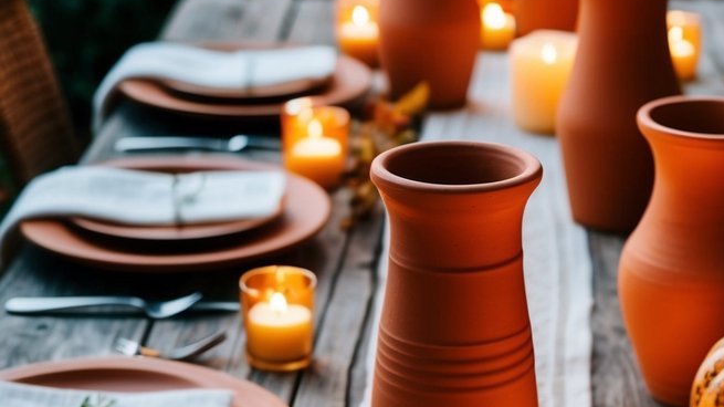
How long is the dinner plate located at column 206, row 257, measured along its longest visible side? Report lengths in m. 0.25
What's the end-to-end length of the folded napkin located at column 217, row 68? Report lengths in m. 0.23
